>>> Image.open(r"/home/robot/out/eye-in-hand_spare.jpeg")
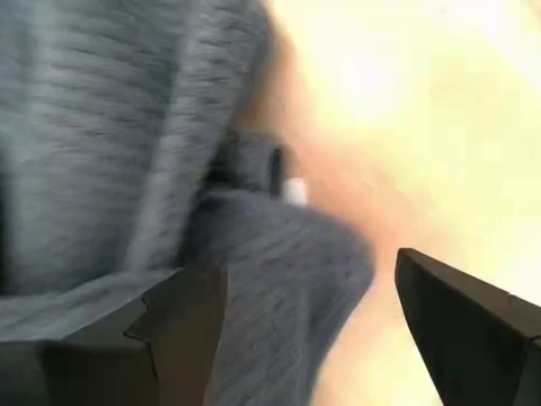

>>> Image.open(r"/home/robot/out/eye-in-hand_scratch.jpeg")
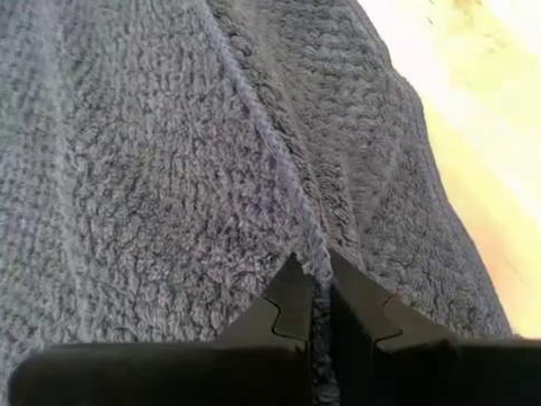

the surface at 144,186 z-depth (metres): 0.131
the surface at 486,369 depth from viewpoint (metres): 0.034
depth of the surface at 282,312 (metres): 0.066
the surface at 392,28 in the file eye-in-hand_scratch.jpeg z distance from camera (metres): 0.160
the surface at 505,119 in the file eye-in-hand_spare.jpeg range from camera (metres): 0.125
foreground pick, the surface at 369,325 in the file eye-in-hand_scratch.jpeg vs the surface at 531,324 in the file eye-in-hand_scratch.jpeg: surface at 369,325 in the file eye-in-hand_scratch.jpeg
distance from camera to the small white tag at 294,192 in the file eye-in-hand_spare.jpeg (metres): 0.152
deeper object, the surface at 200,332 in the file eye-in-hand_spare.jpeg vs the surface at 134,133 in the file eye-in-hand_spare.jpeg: surface at 134,133 in the file eye-in-hand_spare.jpeg
